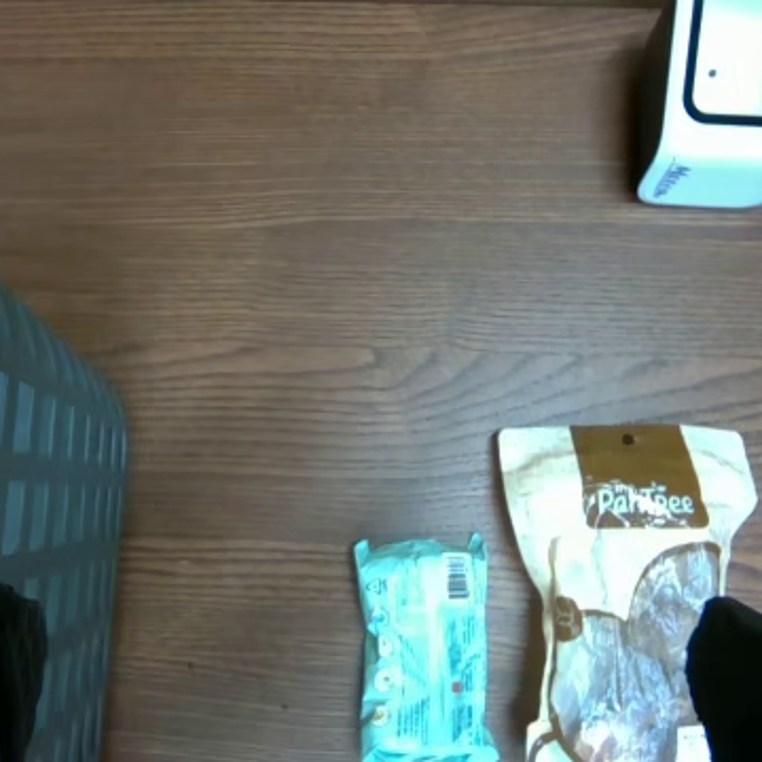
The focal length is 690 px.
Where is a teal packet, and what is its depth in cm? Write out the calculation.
Position in the image: (422, 578)
Opposite edges: (364, 653), (484, 648)
Size in pixels = sqrt((484 - 364)^2 + (653 - 648)^2) = 120 px
Real size ≈ 6.8 cm
Distance from the camera = focal length * real size / size in pixels = 690 * 6.8 / 120 = 39.1 cm
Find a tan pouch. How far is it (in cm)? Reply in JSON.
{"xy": [633, 496], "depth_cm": 39.0}
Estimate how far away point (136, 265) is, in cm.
45.3
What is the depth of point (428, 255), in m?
0.45
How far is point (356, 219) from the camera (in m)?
0.46
